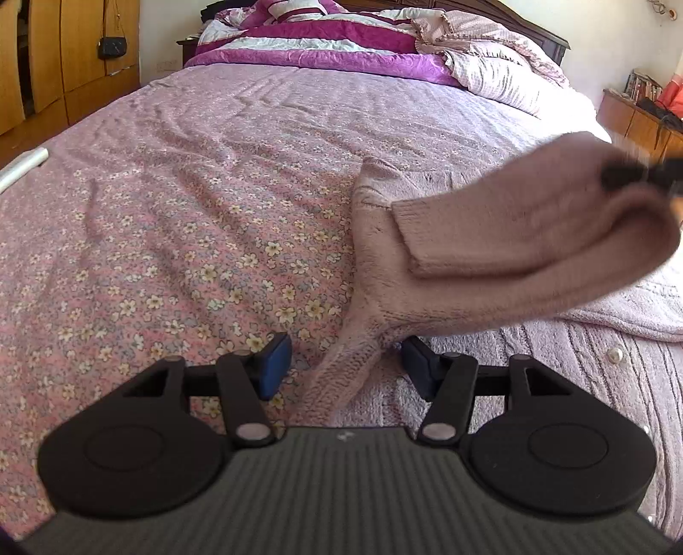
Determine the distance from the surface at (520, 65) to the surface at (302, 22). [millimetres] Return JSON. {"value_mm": 1044}
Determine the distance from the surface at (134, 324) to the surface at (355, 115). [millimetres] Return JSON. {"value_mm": 468}
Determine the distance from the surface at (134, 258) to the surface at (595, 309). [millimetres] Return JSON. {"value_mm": 352}
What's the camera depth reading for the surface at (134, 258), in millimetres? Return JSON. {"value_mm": 185}
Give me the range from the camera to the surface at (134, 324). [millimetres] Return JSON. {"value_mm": 148}
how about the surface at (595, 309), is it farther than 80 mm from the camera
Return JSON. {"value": true}
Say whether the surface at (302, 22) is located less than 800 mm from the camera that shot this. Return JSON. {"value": false}
